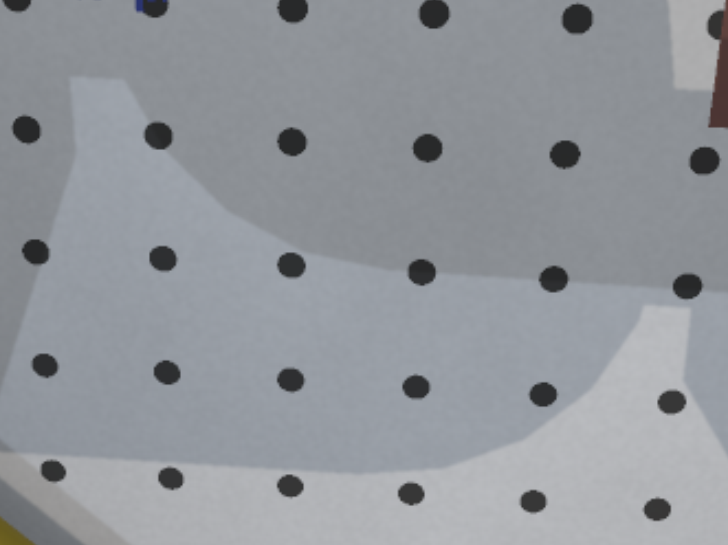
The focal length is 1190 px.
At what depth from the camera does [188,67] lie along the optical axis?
96 mm

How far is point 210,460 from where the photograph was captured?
0.366 feet

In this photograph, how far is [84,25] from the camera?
0.312 feet

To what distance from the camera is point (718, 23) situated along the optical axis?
92 millimetres

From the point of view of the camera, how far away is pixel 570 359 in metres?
0.105

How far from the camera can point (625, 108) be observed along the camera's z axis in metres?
0.095
